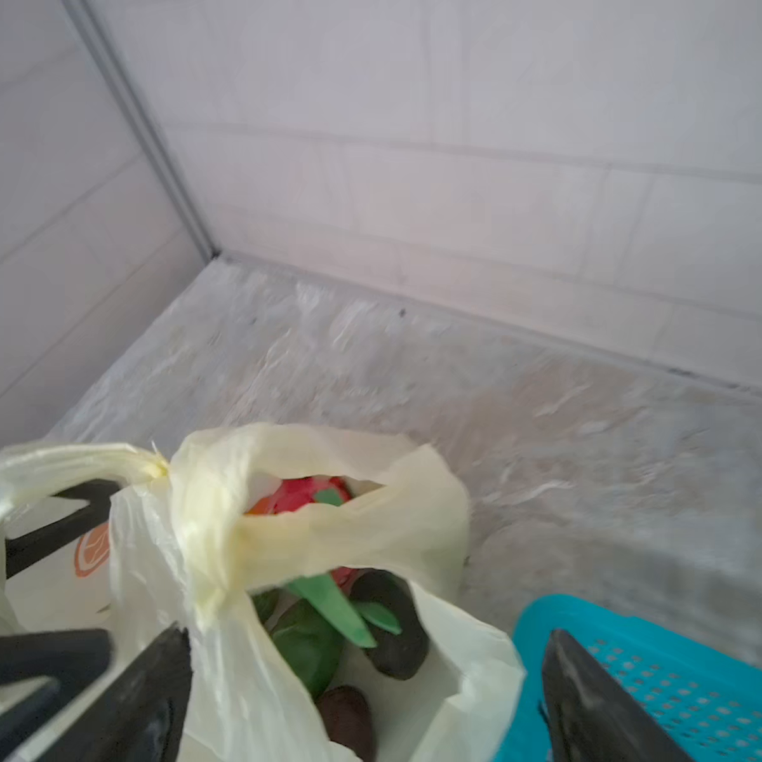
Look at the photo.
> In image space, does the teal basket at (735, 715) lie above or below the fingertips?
below
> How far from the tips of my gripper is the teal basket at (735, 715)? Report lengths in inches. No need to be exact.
12
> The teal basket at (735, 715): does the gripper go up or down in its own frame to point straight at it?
down
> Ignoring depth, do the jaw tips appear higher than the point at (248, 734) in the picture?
yes
